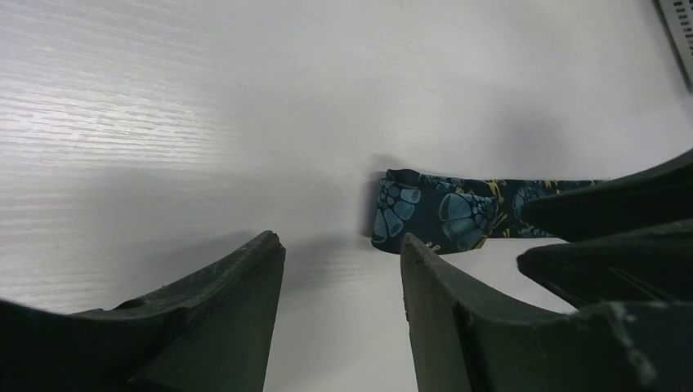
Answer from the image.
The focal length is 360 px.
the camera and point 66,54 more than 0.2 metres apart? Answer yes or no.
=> no
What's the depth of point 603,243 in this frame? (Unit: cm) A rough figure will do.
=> 15 centimetres
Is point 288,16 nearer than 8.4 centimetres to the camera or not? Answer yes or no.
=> no
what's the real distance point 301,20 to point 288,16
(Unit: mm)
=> 7 millimetres
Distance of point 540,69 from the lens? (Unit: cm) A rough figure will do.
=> 29 centimetres
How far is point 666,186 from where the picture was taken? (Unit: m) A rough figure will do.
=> 0.18 metres
